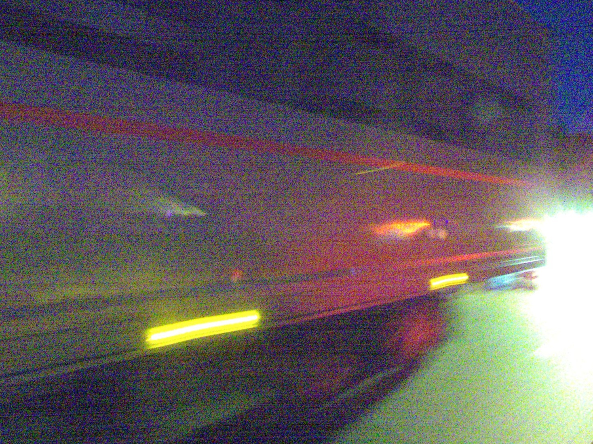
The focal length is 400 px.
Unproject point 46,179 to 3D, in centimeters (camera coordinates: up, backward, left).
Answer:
(18, -178, 108)

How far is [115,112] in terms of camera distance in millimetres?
1944

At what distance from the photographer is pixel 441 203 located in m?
3.77

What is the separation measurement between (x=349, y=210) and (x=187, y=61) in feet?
4.92

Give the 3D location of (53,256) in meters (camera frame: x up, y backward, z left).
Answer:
(-0.14, -1.80, 1.06)

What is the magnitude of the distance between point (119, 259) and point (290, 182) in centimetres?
116

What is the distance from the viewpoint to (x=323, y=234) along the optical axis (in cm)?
284

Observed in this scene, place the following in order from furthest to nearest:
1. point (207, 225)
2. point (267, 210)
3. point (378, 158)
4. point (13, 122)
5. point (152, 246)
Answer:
point (378, 158) → point (267, 210) → point (207, 225) → point (152, 246) → point (13, 122)

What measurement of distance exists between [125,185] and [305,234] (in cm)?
119

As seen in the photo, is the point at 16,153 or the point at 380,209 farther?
the point at 380,209

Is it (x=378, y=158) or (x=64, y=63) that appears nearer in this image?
(x=64, y=63)

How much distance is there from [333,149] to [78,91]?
5.38ft

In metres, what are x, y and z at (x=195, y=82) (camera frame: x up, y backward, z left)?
(0.74, -2.19, 0.55)

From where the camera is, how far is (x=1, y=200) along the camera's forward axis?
5.48 ft

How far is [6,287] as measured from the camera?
5.50 feet

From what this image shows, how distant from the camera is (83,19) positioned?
1.81m

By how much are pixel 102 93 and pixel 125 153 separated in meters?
0.28

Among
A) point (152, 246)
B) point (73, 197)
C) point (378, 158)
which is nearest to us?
point (73, 197)

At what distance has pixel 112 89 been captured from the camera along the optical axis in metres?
1.93

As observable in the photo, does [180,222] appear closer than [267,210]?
Yes

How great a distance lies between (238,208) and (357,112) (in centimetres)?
122

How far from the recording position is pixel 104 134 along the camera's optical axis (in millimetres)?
1913

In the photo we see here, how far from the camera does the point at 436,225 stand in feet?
12.1
